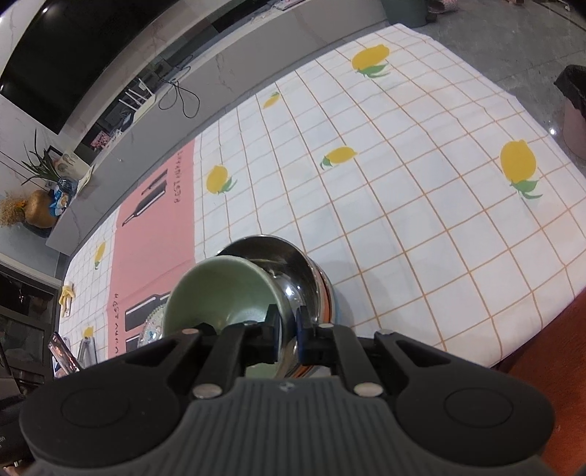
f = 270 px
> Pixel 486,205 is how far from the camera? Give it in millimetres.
198 mm
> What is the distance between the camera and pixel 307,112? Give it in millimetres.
364 mm
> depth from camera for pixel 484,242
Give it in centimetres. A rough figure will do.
19 cm
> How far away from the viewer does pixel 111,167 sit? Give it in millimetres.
1471 mm
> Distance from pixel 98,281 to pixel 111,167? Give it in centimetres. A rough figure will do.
136 cm
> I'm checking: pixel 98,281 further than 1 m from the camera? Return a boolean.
False
